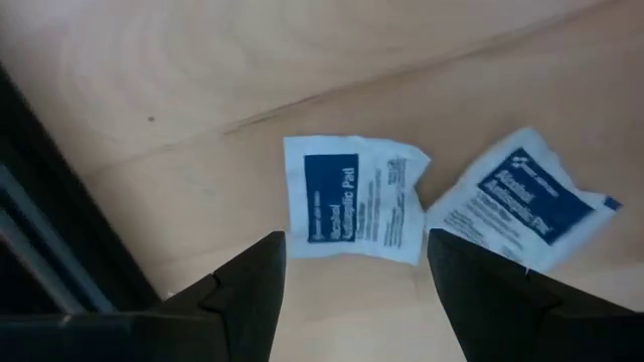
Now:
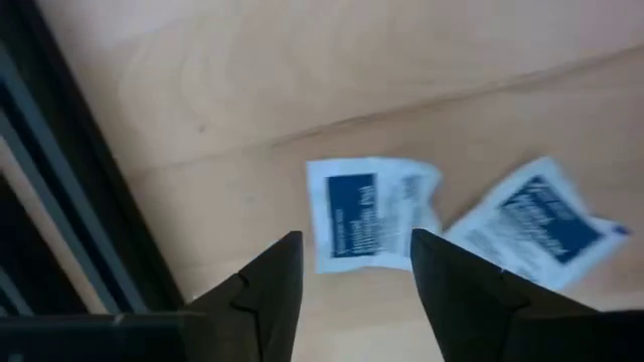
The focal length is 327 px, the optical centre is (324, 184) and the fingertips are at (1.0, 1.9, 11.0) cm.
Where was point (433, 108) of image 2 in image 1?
[403, 77]
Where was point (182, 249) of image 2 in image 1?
[153, 247]
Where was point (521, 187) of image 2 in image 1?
[502, 162]
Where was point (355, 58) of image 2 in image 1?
[314, 27]
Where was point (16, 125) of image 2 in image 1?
out of view
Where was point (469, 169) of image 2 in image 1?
[446, 144]
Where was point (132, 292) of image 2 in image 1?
[97, 294]
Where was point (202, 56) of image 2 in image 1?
[140, 37]
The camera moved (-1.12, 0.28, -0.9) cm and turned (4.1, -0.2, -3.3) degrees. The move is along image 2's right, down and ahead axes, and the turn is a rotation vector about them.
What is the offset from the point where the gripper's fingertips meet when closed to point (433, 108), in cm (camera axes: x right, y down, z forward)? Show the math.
In image 1: (403, 77)
Lens distortion: small
Corrected for the turn = (403, 77) rotated by (-4.1, 0.2, 3.3) degrees = (408, 107)
Shift in x = 408 − 433 = -25 px
Pixels from centre = 408 − 324 = 84 px
Depth = (focal length × move right − pixels from centre × move ahead) / shift = (327 × (-1.12) − 84 × (-0.9)) / (-25) = (-366.24 − (-75.6)) / (-25) = -290.64 / (-25) = 11.6 cm
Right of the camera = (x − centre x) × depth / focal length = (433 − 324) × 11.6 / 327 = 3.9 cm
Down from the camera = (y − centre y) × depth / focal length = (108 − 184) × 11.6 / 327 = -2.7 cm
From the fingertips = (right, down, depth) − fingertips = (3.9, -2.7, 11.6) − (1.0, 1.9, 11.0) = (2.9, -4.6, 0.6) cm
Between the fingers? no
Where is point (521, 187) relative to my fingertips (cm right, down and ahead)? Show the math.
In image 1: (502, 162)
Lens distortion: small
Corrected for the turn = (502, 162) rotated by (-4.1, 0.2, 3.3) degrees = (504, 196)
Shift in x = 504 − 521 = -17 px
Pixels from centre = 504 − 324 = 180 px
Depth = (focal length × move right − pixels from centre × move ahead) / shift = (327 × (-1.12) − 180 × (-0.9)) / (-17) = (-366.24 − (-162)) / (-17) = -204.24 / (-17) = 12.0 cm
Right of the camera = (x − centre x) × depth / focal length = (521 − 324) × 12.0 / 327 = 7.2 cm
Down from the camera = (y − centre y) × depth / focal length = (187 − 184) × 12.0 / 327 = 0.1 cm
From the fingertips = (right, down, depth) − fingertips = (7.2, 0.1, 12.0) − (1.0, 1.9, 11.0) = (6.2, -1.8, 1.0) cm
Between the fingers? no
